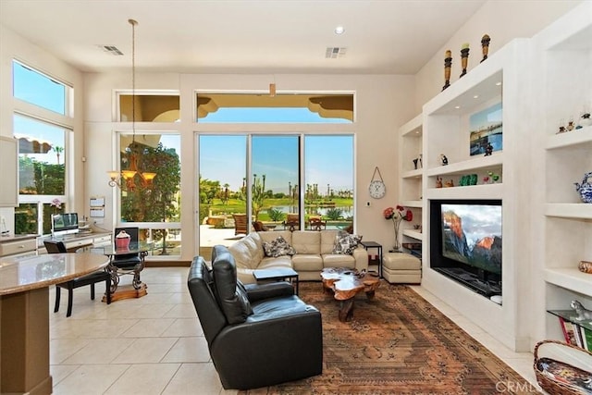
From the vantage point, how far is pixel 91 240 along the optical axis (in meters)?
5.66

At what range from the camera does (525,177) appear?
2.94m

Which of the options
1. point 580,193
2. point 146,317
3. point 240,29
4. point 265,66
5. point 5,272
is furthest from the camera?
point 265,66

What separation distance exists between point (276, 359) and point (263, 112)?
5367 millimetres

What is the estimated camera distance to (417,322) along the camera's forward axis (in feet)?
11.6

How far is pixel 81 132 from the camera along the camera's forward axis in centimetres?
643

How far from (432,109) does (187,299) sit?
472 centimetres

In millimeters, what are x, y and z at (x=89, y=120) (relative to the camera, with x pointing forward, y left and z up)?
(6504, 4457, 1655)

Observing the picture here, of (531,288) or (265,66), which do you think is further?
(265,66)

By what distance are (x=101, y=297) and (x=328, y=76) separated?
5.85 m

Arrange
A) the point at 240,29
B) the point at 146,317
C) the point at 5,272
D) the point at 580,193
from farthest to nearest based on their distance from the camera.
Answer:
1. the point at 240,29
2. the point at 146,317
3. the point at 580,193
4. the point at 5,272

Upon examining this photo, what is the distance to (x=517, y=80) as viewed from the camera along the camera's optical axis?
293 cm

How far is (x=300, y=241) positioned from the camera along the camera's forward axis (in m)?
5.83

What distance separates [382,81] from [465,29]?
6.79 feet

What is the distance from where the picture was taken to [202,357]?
281cm

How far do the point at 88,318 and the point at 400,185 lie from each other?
5.77 metres

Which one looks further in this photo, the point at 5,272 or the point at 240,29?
the point at 240,29

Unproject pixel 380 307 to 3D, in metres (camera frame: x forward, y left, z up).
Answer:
(4.05, -1.14, -1.48)

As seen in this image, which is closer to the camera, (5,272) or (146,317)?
(5,272)

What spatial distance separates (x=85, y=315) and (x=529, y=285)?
5043 millimetres

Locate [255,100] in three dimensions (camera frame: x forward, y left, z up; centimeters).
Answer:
(664, 89, 214)

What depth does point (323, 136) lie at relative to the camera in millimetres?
6680

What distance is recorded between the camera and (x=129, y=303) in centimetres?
429
